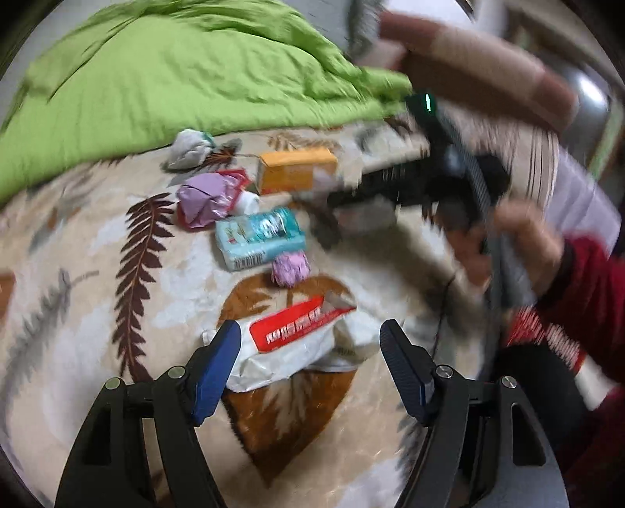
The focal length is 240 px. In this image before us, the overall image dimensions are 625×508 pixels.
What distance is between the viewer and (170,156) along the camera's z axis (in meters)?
0.28

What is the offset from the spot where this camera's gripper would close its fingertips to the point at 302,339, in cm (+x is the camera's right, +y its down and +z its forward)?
(-0.5, 1.4, 1.0)

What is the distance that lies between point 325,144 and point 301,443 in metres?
0.45

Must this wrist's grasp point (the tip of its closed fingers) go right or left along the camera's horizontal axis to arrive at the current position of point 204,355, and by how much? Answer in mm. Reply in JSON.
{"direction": "left", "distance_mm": 43}

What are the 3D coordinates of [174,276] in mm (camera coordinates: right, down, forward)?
(-120, 14, 186)

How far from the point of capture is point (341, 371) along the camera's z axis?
15.4 centimetres

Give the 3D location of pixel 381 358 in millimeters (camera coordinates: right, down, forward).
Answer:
(54, 76, 169)

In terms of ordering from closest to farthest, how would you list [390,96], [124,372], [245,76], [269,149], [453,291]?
[124,372] < [453,291] < [269,149] < [245,76] < [390,96]

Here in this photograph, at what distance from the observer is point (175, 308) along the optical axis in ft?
0.54

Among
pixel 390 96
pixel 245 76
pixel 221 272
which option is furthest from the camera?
pixel 390 96

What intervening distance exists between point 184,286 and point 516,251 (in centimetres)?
27.9

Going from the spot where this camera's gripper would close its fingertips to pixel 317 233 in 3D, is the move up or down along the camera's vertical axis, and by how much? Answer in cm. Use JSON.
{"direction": "up", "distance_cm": 6.4}

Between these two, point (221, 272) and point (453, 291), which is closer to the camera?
point (221, 272)

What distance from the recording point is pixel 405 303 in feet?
0.69

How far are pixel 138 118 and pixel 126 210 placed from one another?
0.718ft

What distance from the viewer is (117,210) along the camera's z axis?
21.2 centimetres

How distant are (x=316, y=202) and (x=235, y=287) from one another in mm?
155

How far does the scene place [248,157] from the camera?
0.35 metres

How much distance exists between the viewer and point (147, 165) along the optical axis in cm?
29.5

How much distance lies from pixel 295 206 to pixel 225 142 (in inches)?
8.73

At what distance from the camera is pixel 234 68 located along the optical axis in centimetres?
40.0

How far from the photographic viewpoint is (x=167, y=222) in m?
0.22

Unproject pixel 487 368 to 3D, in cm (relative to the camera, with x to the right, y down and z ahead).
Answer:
(18.0, 11.1, 17.8)

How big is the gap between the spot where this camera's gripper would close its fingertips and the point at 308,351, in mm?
23

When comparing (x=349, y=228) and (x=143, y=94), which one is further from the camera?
(x=143, y=94)

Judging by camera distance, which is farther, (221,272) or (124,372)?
(221,272)

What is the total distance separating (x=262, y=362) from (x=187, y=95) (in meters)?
0.49
